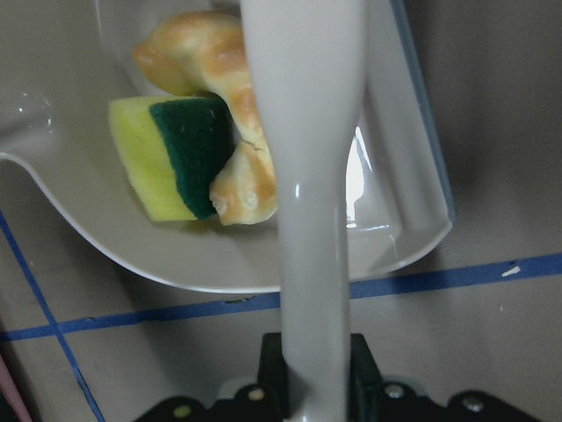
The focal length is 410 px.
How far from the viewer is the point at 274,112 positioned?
128 mm

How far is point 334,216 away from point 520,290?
4.62 inches

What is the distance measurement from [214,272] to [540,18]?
0.578 feet

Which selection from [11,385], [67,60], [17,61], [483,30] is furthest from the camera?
[11,385]

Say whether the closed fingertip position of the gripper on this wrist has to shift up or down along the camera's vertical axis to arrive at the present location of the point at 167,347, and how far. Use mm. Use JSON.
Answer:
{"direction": "down", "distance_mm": 39}

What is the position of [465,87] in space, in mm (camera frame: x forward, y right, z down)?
(170, 77, -52)

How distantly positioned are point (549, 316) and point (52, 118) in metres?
0.259

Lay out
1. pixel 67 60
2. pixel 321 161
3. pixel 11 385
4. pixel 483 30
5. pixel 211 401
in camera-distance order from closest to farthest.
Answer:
pixel 321 161, pixel 483 30, pixel 67 60, pixel 211 401, pixel 11 385

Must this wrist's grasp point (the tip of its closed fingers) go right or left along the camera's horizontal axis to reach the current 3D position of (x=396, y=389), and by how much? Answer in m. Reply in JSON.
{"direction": "right", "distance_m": 0.020}

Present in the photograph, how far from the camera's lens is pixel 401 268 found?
8.15 inches

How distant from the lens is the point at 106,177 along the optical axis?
0.217 m

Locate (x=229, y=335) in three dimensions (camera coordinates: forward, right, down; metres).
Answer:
(0.266, -0.034, 0.080)

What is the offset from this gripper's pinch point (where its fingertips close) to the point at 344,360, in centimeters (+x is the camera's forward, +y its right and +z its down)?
(-2.8, 0.8, -1.0)

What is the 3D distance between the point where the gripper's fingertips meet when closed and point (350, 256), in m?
0.059

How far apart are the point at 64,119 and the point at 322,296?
0.167 meters

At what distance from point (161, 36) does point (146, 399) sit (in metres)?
0.270

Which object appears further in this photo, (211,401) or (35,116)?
(211,401)

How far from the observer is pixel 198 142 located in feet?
0.610

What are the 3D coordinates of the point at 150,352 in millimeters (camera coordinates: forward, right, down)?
(301, -97, 104)

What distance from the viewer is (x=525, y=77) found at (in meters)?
0.162

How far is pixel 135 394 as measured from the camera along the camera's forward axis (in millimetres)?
325

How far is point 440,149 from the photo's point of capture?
181 mm

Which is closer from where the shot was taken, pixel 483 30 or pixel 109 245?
pixel 483 30

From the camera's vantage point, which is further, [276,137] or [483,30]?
[483,30]

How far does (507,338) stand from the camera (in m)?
0.198

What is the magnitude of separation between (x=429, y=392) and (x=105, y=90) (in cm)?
24.6

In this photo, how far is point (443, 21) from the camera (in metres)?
0.166
